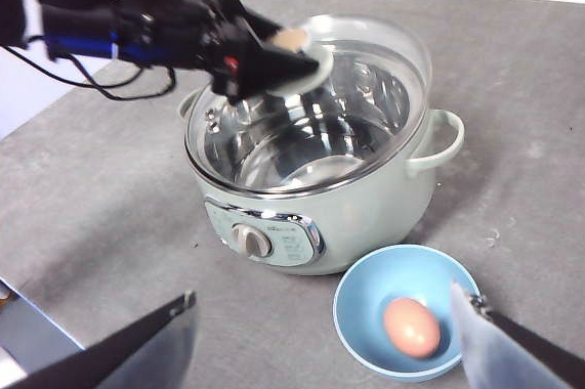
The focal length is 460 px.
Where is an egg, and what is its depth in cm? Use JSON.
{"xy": [410, 323], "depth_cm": 38.3}
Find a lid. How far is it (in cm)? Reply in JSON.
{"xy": [287, 139], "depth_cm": 53.6}
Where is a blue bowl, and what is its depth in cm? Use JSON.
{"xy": [419, 272], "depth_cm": 41.7}
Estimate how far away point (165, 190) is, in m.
0.60
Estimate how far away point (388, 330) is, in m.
0.39
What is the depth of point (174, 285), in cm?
50.2
